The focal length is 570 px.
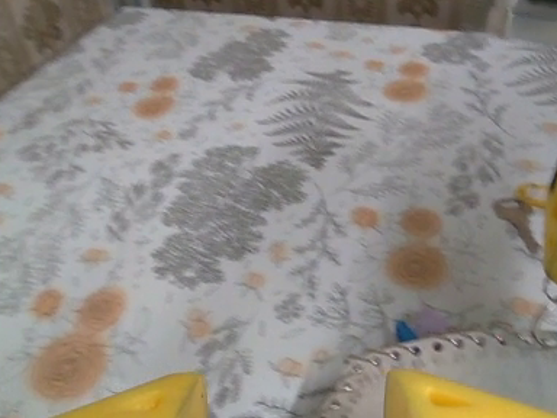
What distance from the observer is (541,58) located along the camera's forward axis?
0.543m

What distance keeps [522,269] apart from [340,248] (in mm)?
116

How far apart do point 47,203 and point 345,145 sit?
0.245 meters

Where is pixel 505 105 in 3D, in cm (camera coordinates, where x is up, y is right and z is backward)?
(9.2, 20.0, -49.2)

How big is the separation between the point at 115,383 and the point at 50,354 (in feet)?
0.163

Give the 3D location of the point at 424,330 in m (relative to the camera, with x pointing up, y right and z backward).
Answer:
(-0.070, 0.084, -0.328)

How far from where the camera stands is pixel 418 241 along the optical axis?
1.250 feet

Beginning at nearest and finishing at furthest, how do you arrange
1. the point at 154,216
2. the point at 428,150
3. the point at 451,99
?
the point at 154,216 → the point at 428,150 → the point at 451,99

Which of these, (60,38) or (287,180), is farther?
(60,38)

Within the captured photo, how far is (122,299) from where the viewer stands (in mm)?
367

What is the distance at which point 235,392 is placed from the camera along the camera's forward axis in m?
0.311

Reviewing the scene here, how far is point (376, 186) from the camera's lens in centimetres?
42.6

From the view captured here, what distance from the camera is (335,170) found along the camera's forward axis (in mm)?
446

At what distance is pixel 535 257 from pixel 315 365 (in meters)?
0.160

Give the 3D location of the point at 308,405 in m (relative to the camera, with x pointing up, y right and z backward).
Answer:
(-0.104, 0.016, -0.302)

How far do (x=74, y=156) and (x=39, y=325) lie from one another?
0.183m

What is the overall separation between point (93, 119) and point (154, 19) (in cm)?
22.7

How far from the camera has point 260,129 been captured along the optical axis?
1.636 ft

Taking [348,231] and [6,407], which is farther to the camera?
[348,231]

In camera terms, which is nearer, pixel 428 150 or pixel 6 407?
pixel 6 407

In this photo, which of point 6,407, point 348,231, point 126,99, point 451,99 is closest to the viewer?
point 6,407

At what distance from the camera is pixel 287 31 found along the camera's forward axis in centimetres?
64.2

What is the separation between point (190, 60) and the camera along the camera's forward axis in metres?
0.611
